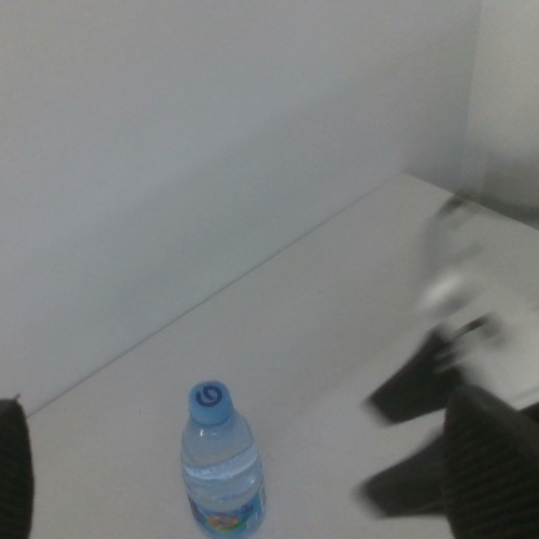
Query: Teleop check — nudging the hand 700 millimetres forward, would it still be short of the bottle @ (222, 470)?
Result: No
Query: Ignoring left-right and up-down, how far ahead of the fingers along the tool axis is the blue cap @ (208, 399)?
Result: 33.1 centimetres
